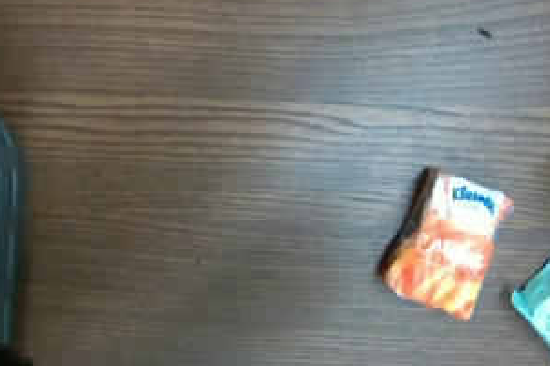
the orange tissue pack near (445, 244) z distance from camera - 32.6 cm
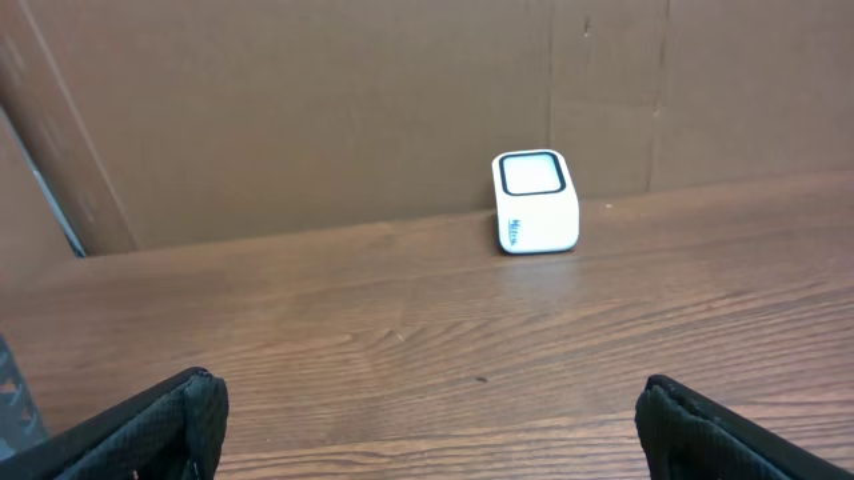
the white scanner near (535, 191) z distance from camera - 49.7 cm
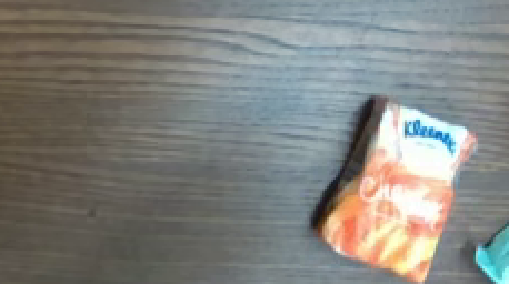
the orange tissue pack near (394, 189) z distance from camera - 32.6 cm
